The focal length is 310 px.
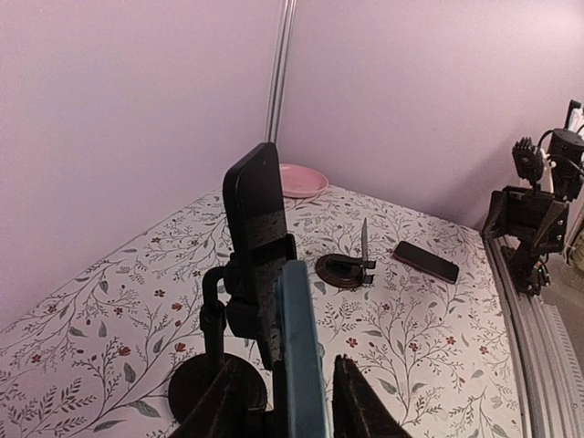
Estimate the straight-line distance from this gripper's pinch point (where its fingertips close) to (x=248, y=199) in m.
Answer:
0.085

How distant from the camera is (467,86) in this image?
0.678 meters

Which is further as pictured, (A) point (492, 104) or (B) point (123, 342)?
(A) point (492, 104)

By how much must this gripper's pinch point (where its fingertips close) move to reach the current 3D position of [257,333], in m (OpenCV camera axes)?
(-0.019, 0.017, 0.078)

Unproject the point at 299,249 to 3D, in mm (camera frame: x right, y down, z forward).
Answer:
(21, 67, 594)

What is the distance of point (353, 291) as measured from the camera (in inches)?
19.91

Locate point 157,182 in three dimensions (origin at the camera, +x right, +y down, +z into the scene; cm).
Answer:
(-25.5, -6.3, 56.5)

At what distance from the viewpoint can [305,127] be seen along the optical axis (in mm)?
921

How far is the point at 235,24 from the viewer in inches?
24.39

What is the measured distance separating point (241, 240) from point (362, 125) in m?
0.782

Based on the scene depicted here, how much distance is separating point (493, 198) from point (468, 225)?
1.732 feet

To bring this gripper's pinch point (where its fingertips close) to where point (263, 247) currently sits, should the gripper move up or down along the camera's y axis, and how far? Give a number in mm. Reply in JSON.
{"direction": "up", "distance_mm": 33}

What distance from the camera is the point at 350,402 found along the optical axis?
7.0 cm

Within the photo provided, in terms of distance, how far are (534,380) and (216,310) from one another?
1.617ft

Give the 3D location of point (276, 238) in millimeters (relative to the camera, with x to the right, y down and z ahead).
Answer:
(-8, 15, 195)

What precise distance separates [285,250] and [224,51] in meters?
0.583

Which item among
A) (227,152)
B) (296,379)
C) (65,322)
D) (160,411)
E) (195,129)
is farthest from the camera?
(227,152)

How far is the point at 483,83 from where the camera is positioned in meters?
0.656

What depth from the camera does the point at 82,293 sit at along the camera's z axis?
0.396 meters

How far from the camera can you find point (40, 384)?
0.251 m

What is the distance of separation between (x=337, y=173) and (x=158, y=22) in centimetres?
66.2

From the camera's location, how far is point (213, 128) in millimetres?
688

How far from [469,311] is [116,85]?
2.324 feet

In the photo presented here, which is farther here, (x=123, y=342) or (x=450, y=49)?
(x=450, y=49)

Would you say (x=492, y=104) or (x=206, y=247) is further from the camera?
(x=492, y=104)

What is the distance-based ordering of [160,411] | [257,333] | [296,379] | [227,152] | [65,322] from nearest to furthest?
1. [296,379]
2. [257,333]
3. [160,411]
4. [65,322]
5. [227,152]

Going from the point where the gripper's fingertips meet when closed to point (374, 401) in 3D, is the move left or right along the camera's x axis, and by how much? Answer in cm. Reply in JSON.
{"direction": "right", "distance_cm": 2.1}
